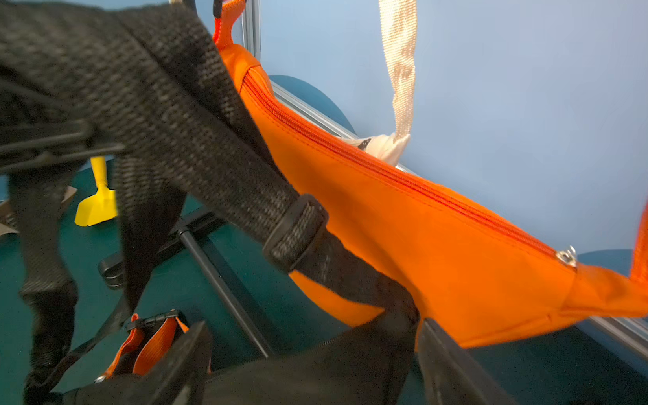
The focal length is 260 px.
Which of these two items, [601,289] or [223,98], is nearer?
[223,98]

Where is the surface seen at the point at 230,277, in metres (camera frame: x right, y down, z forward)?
(-0.155, 0.114, 0.429)

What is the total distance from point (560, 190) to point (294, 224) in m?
0.46

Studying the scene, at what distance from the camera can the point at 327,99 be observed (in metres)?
0.63

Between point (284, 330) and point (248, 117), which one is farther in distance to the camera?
point (284, 330)

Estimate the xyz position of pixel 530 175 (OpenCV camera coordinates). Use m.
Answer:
(0.306, -0.038, 0.418)

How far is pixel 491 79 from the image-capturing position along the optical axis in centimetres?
39.7

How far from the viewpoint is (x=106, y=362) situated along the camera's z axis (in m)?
0.32

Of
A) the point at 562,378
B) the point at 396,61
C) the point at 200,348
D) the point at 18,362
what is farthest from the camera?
the point at 562,378

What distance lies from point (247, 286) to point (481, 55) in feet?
1.57

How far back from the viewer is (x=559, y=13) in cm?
32.6

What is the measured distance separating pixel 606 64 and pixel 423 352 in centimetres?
41.2

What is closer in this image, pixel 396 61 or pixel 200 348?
pixel 200 348

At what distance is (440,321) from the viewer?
212 mm

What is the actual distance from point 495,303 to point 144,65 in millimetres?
232

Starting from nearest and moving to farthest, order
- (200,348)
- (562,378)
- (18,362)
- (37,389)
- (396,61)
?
(200,348), (396,61), (37,389), (18,362), (562,378)

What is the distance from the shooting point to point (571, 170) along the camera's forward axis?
0.38 meters

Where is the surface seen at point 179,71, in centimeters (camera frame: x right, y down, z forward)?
(-4.2, -3.5, 7.2)

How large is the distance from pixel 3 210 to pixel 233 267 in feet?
1.36

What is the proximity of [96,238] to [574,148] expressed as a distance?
0.74 meters

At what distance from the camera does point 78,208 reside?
44.0 centimetres

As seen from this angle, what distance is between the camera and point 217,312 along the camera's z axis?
1.277ft

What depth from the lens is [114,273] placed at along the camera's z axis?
37.8 cm
